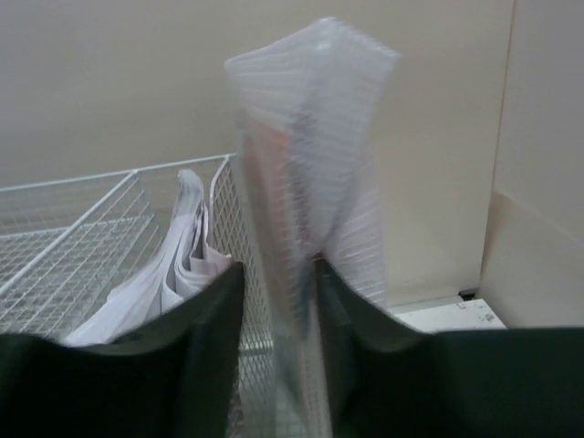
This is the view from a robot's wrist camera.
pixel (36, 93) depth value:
33.1 centimetres.
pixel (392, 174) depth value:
39.2 centimetres.
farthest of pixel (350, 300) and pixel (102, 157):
Pixel (102, 157).
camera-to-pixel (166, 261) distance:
16.3 centimetres.
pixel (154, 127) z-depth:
35.2 centimetres.
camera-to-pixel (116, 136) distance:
35.4 centimetres.
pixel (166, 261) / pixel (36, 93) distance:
28.3 centimetres.
